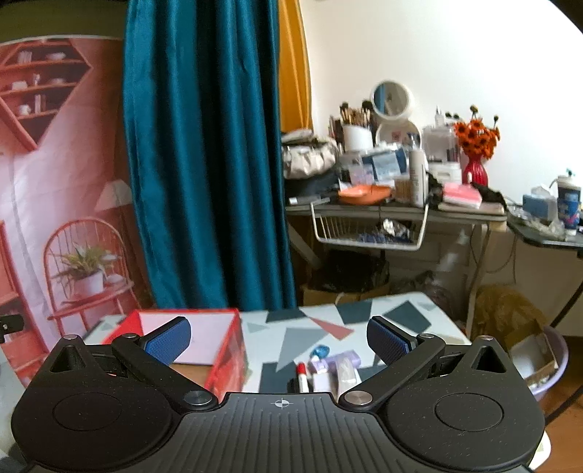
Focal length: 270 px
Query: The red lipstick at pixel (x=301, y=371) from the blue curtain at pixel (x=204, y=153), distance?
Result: 56.1 cm
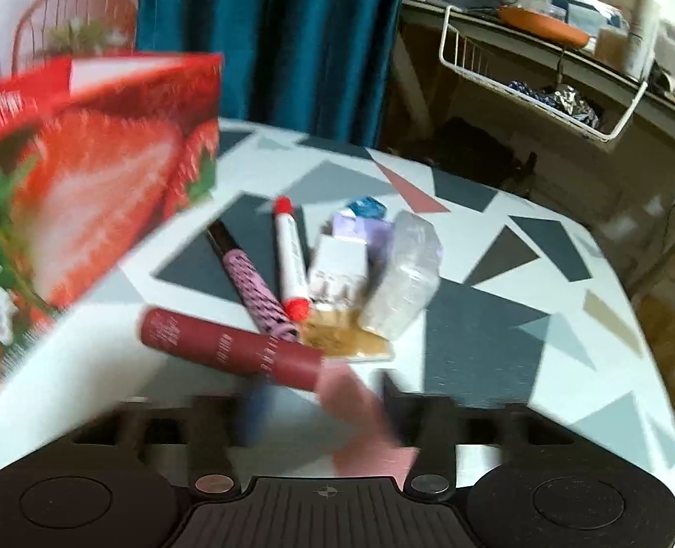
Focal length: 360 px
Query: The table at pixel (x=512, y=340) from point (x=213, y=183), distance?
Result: 30.3 cm
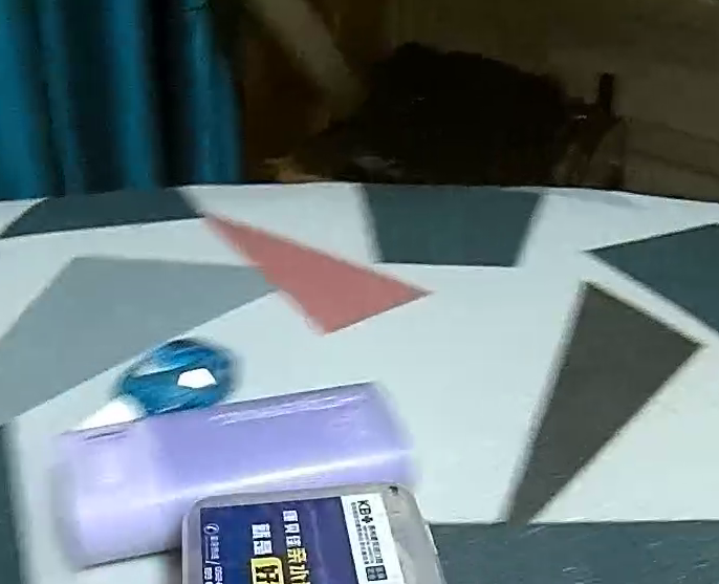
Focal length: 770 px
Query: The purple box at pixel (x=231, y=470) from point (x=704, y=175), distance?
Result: 95.6 cm
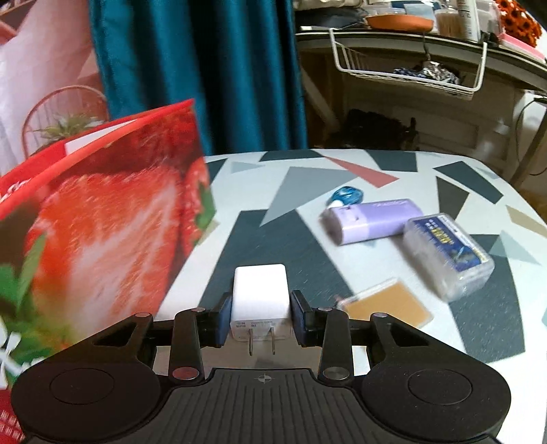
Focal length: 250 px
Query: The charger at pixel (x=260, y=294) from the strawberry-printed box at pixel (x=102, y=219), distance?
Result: 9.8 cm
